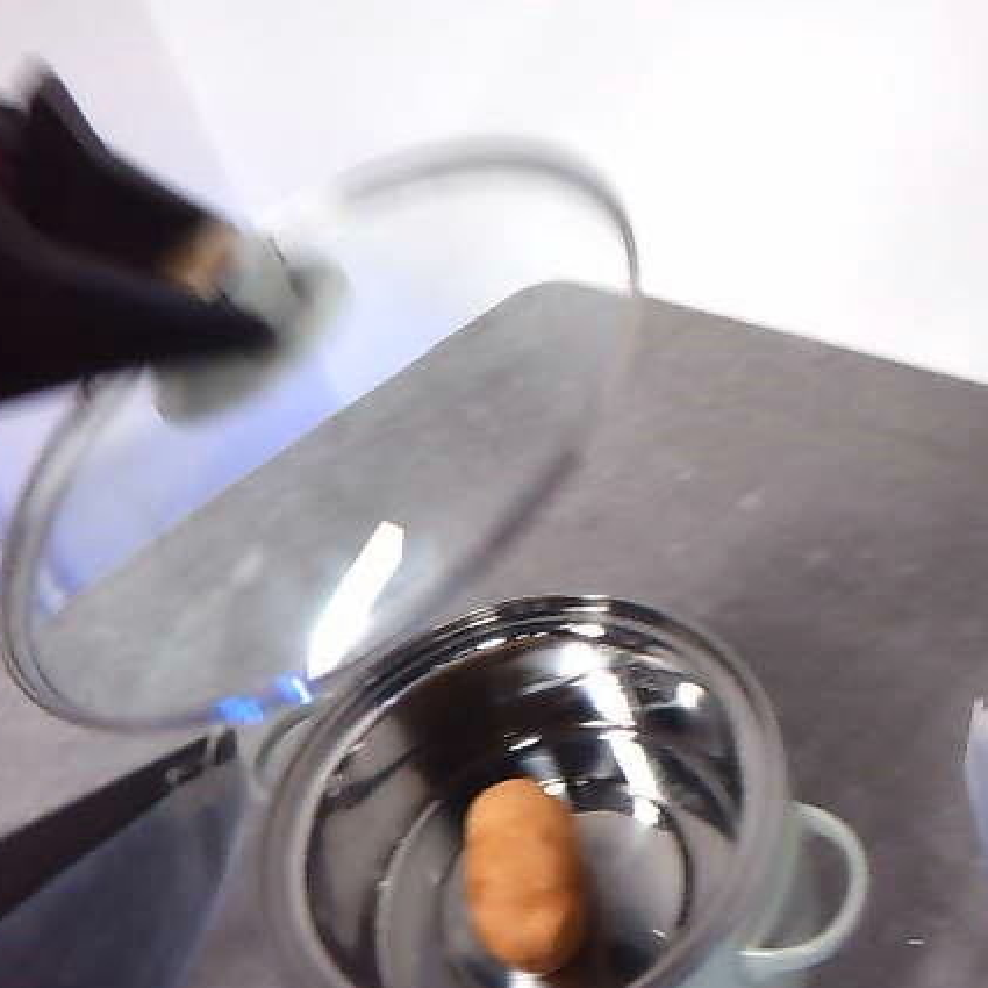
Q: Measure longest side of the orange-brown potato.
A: Looks like 8.6 centimeters.
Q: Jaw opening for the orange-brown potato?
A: Around 5.3 centimeters across.
